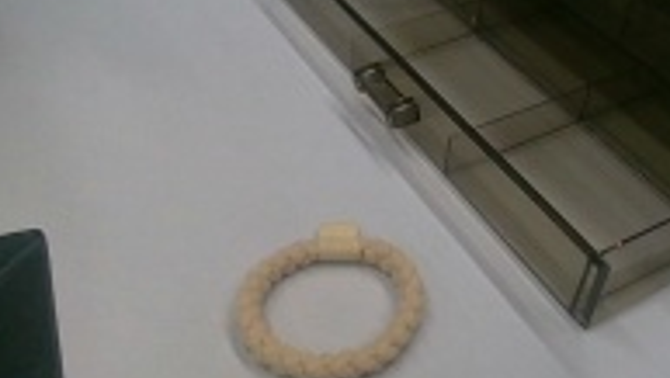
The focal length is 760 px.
Q: How far is the surface at (421,220) from where the picture was taken? I need it in inches. Return JSON.
A: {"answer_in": 10.5}
Q: Given the surface at (67,81) and the surface at (376,369), return the one farther from the camera. Return JSON.
A: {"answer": "surface at (67,81)"}
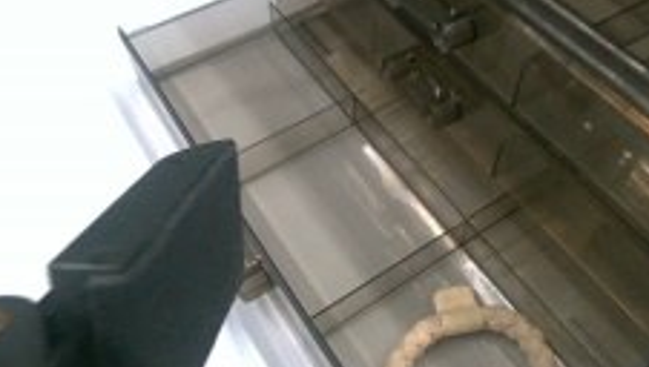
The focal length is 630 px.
Q: How far is the surface at (389,365) from where the picture was taken? I need it in inches. Return JSON.
A: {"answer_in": 7.8}
Q: Given the surface at (526,32) and the surface at (150,236), return the one farther from the camera. Return JSON.
A: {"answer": "surface at (526,32)"}
